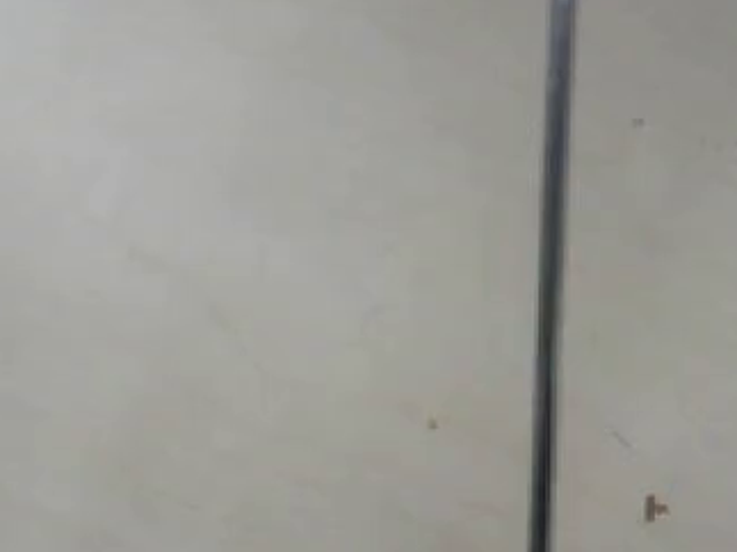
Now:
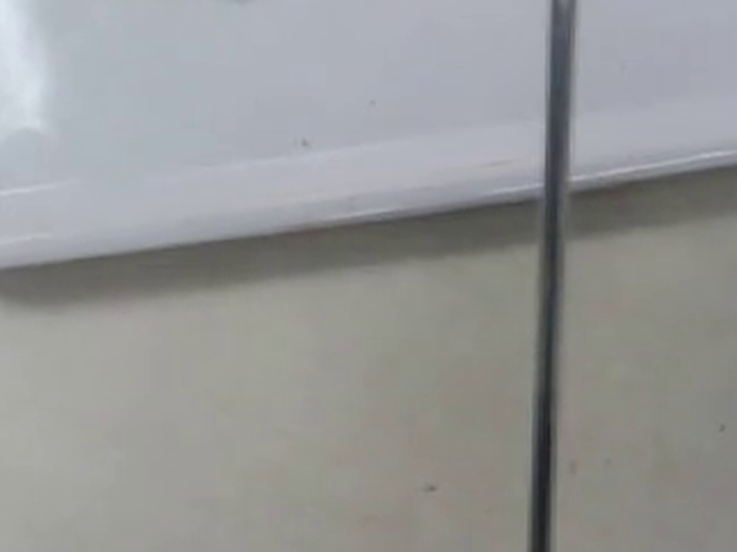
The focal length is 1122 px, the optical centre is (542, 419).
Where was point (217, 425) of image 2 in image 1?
[406, 50]
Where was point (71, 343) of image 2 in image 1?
out of view
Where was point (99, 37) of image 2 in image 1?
out of view
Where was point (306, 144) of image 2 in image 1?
out of view
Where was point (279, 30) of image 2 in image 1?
out of view
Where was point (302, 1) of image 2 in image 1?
out of view
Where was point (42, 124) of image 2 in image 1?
out of view
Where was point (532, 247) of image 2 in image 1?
out of view
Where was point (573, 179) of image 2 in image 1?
out of view
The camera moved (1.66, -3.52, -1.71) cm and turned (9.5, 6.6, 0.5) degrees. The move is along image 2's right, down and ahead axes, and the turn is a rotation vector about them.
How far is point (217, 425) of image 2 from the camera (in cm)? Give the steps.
Match in image 1: (406, 50)
Lens distortion: small
With the camera's turn undone = (406, 50) rotated by (-9.5, -6.6, -0.5) degrees = (278, 244)
Shift in y = 244 − 425 = -181 px
Pixels from centre = 244 − 419 = -175 px
Depth = (focal length × move down − pixels from centre × move ahead) ÷ shift = (1122 × (-3.52) − (-175) × (-1.71)) ÷ (-181) = (-3949.44 − 299.25) ÷ (-181) = -4248.69 ÷ (-181) = 23.5 cm
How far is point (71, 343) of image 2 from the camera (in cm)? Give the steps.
Match in image 1: out of view, so can't triangulate
Estimated depth ≈ 24.1 cm
